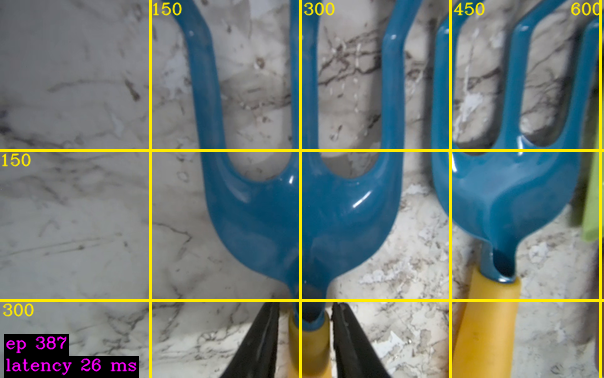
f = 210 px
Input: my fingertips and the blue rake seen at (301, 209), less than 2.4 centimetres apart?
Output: No.
